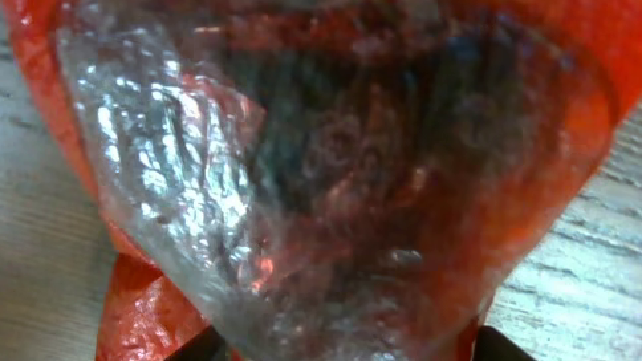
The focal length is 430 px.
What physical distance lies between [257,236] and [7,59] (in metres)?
0.079

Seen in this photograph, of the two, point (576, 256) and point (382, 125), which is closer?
point (382, 125)

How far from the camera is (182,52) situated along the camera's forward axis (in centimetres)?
6.6

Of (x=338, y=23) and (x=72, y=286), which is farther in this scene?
(x=72, y=286)

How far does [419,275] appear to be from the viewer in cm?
7.2

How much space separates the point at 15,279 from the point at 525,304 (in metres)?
0.153

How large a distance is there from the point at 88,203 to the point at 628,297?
0.146 m

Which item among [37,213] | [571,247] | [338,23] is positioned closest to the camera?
[338,23]

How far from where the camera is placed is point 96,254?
0.128m

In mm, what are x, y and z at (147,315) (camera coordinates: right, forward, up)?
(-42, 108, -33)

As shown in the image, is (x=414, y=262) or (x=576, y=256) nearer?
(x=414, y=262)

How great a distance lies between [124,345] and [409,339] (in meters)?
0.076

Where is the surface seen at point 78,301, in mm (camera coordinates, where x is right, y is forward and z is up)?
(-76, 139, -38)

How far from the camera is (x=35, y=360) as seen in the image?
0.515 ft

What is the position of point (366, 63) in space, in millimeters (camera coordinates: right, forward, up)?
(7, 64, 17)

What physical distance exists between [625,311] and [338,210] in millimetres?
93

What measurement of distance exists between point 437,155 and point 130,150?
4.9cm

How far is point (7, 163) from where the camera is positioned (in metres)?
0.118

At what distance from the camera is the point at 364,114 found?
6.5 centimetres

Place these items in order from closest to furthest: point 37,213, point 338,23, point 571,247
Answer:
point 338,23 → point 571,247 → point 37,213

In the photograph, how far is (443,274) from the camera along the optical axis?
72 millimetres

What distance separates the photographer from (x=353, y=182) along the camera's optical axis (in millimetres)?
67

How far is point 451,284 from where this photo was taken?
7.3 cm
